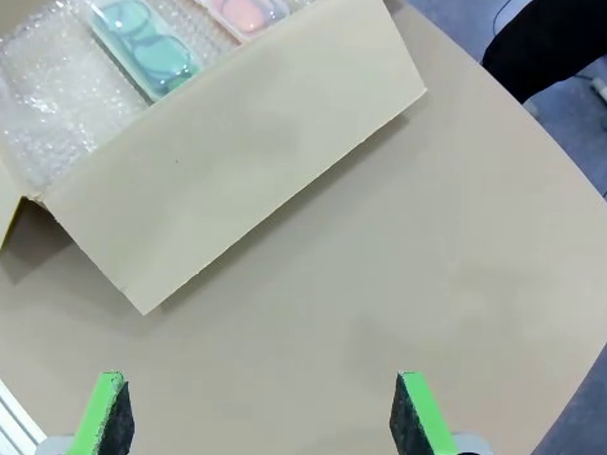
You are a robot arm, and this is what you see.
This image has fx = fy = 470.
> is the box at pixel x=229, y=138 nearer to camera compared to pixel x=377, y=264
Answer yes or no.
Yes
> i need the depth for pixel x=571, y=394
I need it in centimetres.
42.3 centimetres
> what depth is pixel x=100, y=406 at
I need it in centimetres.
11.1 centimetres
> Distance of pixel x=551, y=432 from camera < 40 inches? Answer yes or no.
No
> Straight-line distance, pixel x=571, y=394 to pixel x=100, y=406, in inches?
18.9 inches
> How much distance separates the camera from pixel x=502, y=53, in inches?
42.3 inches
